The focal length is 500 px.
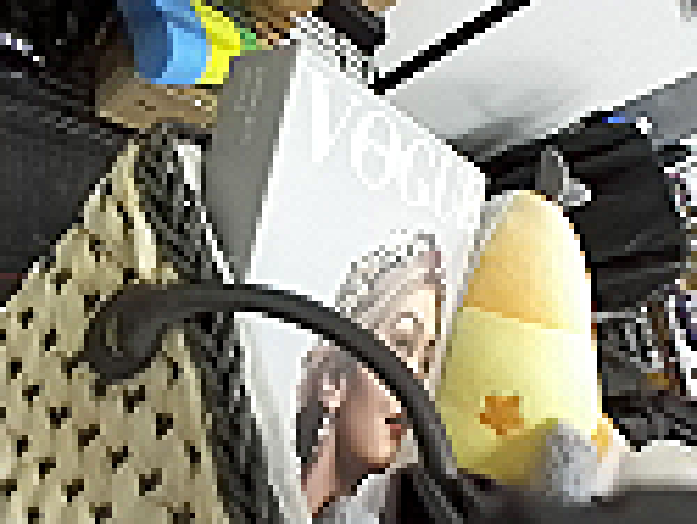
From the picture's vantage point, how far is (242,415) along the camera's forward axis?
157 millimetres

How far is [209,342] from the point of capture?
0.16 metres

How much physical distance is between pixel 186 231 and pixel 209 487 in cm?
8.7

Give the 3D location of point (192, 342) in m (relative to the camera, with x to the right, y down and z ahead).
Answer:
(-0.050, 0.026, 0.159)

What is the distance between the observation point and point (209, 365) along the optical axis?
0.16 meters

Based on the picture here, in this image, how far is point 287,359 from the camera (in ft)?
0.62

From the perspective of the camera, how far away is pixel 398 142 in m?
0.23

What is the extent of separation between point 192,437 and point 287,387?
0.143 ft

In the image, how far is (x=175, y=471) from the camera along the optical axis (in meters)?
0.15

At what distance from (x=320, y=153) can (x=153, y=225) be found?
0.07 metres

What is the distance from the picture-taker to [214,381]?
6.17 inches

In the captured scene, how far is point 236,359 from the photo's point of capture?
16.3 cm

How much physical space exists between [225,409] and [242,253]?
0.204 ft

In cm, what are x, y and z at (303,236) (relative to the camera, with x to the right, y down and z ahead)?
(-1.8, -1.0, 20.5)

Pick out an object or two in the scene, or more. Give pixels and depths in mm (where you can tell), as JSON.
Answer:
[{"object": "basket", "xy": [69, 420]}, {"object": "magazine", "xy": [337, 242], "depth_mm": 215}]
